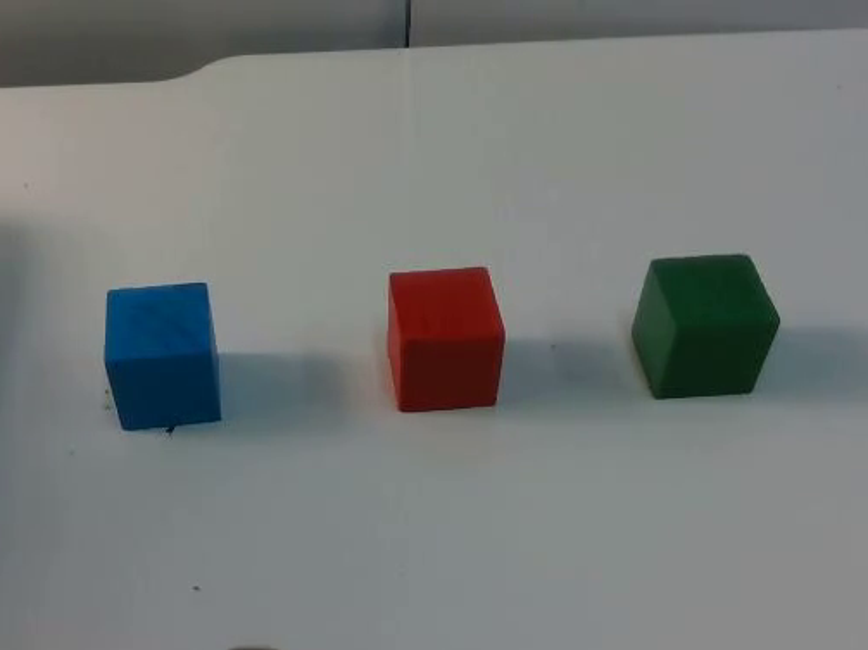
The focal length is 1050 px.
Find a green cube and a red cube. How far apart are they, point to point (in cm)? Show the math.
Green cube: at (704, 321), depth ≈ 47.2 cm
Red cube: at (446, 337), depth ≈ 47.2 cm
Difference across the image ≈ 11.5 cm
Depth difference = 47.2 - 47.2 = 0.0 cm
Total distance = √(difference across the image² + depth difference²) = √(11.5² + 0.0²) = 11.5 cm
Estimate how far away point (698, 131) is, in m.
0.659
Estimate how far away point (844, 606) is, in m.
0.431
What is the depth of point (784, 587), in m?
0.438
